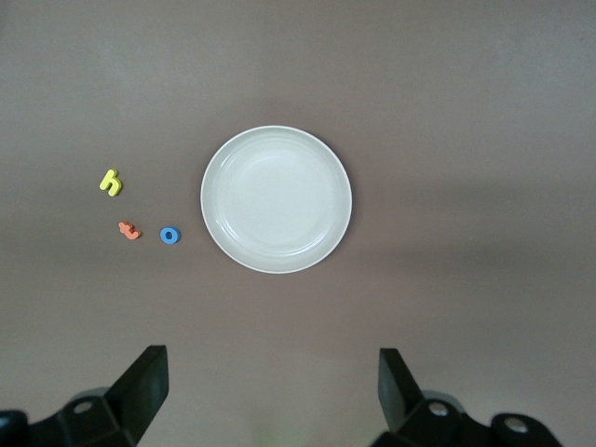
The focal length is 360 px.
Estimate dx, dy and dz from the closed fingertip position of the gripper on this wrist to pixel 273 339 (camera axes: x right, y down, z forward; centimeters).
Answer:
(-3.2, 12.0, 40.0)

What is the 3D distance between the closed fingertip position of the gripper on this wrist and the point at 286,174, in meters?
0.341

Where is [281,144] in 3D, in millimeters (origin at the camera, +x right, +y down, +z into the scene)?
(-24, -103, 464)

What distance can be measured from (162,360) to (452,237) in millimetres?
442

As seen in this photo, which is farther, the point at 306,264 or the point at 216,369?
the point at 216,369

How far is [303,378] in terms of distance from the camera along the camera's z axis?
22.92 inches

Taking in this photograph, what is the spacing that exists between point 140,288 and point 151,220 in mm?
114

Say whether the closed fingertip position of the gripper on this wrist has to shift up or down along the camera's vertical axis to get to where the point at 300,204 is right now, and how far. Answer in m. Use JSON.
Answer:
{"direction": "up", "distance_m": 0.088}

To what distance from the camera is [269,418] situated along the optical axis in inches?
24.08

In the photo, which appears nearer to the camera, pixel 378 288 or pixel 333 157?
pixel 333 157

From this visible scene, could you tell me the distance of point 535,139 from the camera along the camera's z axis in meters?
0.452

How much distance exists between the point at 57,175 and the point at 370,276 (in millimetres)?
468

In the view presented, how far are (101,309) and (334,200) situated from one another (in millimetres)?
408

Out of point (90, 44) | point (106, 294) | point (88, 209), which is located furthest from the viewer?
point (106, 294)

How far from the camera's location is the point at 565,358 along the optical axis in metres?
0.541

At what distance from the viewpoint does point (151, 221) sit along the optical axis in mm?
518

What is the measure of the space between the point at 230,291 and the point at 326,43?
36.4 cm

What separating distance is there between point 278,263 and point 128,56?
0.332 meters

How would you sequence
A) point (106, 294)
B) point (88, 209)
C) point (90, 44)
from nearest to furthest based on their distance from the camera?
point (90, 44) → point (88, 209) → point (106, 294)

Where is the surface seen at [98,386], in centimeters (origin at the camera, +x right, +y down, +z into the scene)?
(-34.8, 27.7, 61.4)

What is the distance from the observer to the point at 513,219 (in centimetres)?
48.4

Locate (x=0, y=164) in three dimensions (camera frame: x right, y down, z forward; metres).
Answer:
(-0.425, -0.086, 0.506)

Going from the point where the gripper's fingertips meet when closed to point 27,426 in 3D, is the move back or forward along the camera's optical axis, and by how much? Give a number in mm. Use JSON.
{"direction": "back", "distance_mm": 59}

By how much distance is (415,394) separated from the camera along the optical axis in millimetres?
114

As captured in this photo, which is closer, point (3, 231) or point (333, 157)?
point (333, 157)

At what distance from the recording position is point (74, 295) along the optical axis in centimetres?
56.3

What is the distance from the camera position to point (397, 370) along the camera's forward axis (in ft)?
0.417
